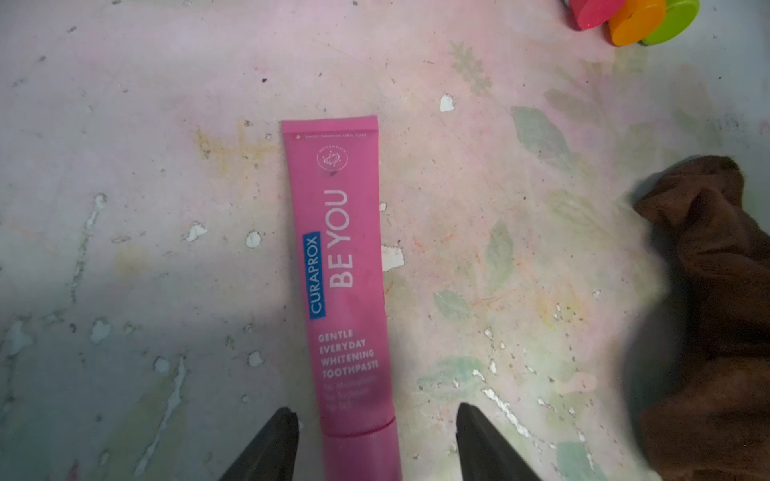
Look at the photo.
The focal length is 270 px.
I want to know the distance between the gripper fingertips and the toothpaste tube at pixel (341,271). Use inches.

approx 1.9 inches

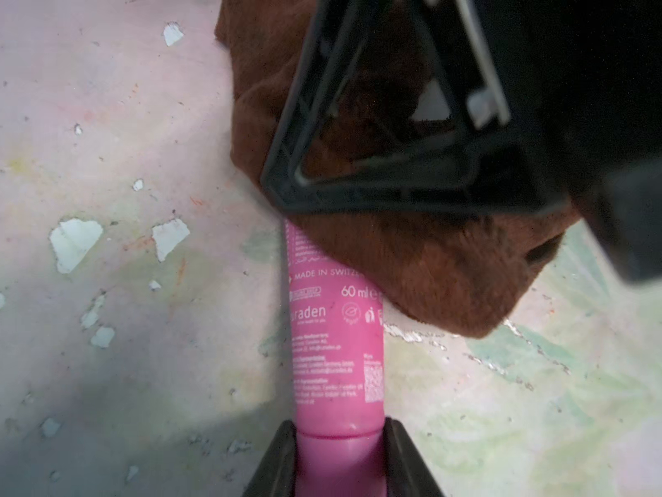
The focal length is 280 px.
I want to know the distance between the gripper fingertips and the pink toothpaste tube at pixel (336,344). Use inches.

approx 1.1 inches

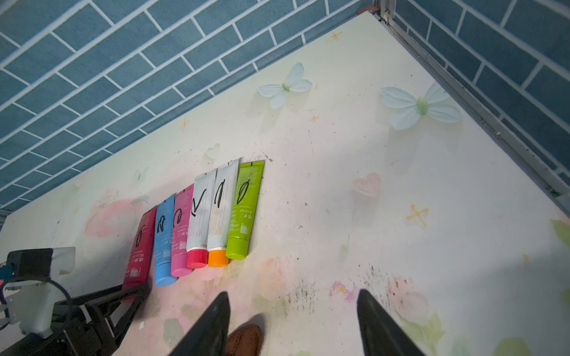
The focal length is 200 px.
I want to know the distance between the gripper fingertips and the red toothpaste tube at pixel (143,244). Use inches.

approx 14.2 inches

